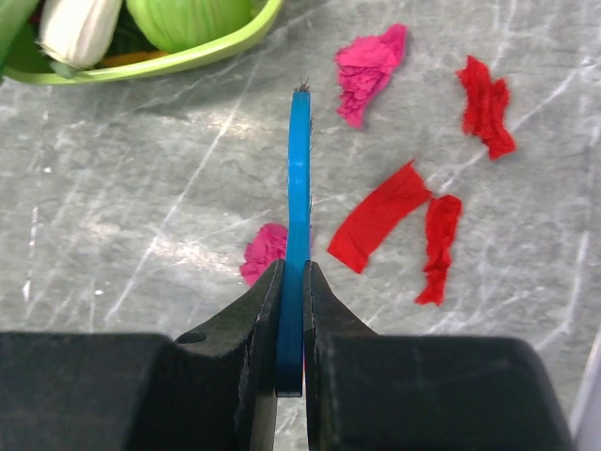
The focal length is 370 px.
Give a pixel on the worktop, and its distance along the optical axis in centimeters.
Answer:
(122, 235), 39.4 centimeters

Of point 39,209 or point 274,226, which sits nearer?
point 274,226

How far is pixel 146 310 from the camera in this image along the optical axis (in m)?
0.402

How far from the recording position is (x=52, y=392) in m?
0.030

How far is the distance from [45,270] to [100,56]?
25.1cm

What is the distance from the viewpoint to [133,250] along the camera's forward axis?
395 mm

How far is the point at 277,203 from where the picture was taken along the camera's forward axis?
0.373 meters

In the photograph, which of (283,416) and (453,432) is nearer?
(453,432)

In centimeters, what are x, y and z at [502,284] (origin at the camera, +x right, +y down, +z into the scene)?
(19.3, 6.0, 36.2)

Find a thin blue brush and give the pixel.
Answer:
(299, 188)

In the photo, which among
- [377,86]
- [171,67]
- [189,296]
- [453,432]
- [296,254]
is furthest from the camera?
[189,296]

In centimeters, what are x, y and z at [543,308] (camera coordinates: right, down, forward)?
(23.3, 8.4, 36.1)

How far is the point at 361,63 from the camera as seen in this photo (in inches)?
13.00

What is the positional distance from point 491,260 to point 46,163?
0.473 m

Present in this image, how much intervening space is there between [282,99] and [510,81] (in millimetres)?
214

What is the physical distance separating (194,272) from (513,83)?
0.363m

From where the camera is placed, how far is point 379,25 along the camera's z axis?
34.4 centimetres

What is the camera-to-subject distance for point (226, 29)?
289 millimetres

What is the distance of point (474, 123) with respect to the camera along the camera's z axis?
0.339m
